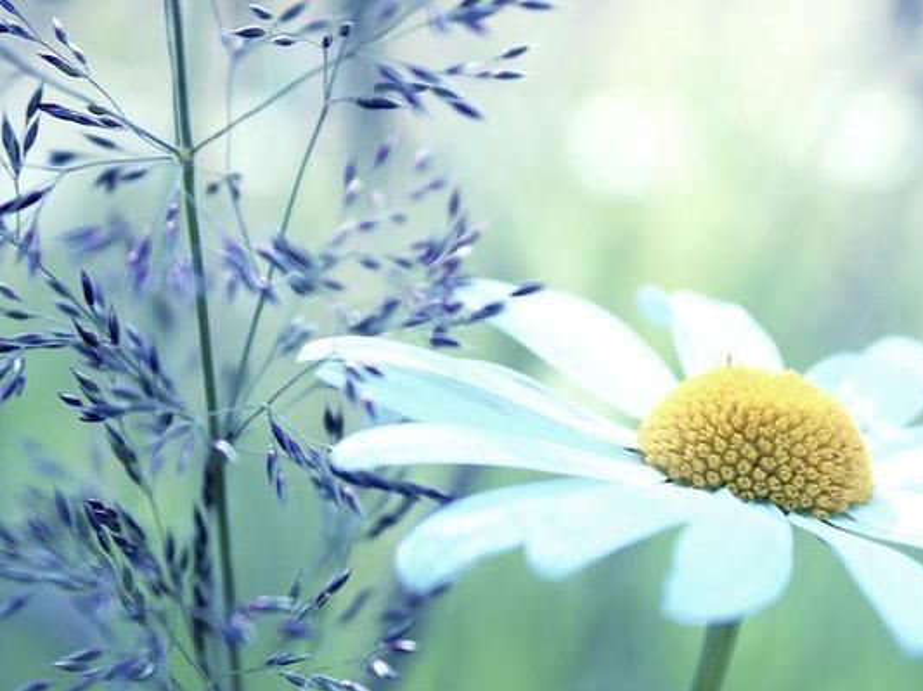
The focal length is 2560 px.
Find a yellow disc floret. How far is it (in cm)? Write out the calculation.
Position in the image: (759, 440)
Edge pixels: (650, 414), (868, 466)
Apparent size = √((868 − 650)² + (466 − 414)²) = 224 px
Real size ≈ 1.4 cm
Distance = focal length × real size / apparent size = 2560 × 1.4 / 224 = 16.0 cm
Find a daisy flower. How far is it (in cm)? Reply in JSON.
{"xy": [736, 463], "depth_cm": 15.3}
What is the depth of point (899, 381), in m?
0.18
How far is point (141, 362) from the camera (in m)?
0.13
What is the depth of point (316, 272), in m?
0.13
